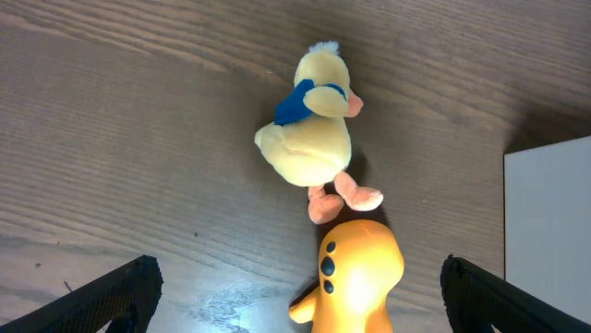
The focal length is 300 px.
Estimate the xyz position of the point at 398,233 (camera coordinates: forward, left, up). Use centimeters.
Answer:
(28.1, -9.4, -6.2)

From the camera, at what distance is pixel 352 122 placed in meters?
0.29

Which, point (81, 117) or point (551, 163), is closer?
point (551, 163)

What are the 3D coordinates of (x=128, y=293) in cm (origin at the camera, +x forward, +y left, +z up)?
(8.0, 4.6, -3.4)

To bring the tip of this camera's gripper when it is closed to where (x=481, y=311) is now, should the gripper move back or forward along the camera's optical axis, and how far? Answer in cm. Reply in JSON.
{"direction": "back", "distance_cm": 2.1}

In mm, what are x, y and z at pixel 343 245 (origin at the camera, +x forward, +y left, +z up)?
(221, -33, -58)

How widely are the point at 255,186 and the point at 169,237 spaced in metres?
0.09

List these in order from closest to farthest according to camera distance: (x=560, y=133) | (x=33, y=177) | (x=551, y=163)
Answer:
(x=551, y=163) < (x=33, y=177) < (x=560, y=133)

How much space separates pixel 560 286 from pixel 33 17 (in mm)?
508

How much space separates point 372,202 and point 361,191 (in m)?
0.01

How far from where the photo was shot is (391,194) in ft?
0.93

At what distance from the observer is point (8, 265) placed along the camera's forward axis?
0.26 meters

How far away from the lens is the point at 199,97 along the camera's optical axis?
28.6 cm

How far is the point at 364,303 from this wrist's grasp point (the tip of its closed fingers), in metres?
0.14

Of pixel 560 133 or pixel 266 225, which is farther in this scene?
pixel 560 133

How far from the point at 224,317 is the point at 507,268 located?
0.26m

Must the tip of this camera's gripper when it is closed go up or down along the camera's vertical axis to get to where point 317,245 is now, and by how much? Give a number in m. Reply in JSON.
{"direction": "down", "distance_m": 0.038}

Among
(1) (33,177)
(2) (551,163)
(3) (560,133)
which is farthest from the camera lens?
(3) (560,133)

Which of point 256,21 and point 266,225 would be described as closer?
point 266,225

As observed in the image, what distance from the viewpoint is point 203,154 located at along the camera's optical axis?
0.28 meters

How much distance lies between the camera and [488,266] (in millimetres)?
281

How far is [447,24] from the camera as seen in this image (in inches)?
12.13

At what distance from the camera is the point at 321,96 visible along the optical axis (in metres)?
0.22

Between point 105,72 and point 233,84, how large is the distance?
0.400 ft

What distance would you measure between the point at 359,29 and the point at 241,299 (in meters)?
0.28

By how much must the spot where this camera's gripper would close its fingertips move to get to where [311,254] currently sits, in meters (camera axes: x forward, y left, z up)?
(0.178, -0.014, -0.046)

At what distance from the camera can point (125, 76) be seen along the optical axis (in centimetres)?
28.4
